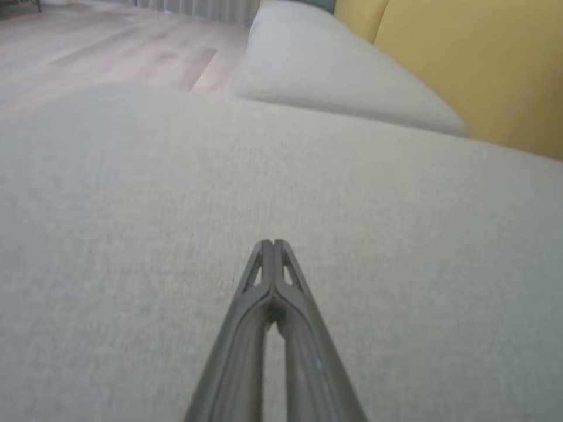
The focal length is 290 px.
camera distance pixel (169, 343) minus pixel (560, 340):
-45mm
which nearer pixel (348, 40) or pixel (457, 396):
pixel (457, 396)
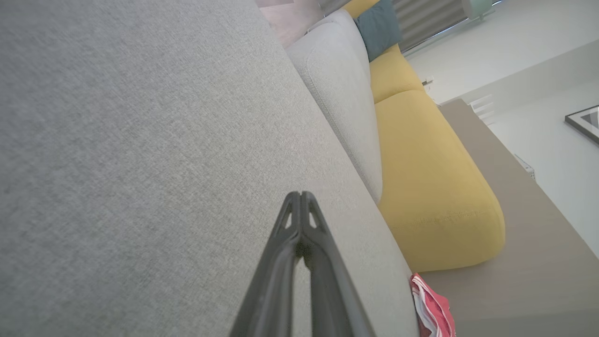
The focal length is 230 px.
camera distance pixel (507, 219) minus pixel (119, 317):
776mm
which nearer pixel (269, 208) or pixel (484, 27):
pixel (269, 208)
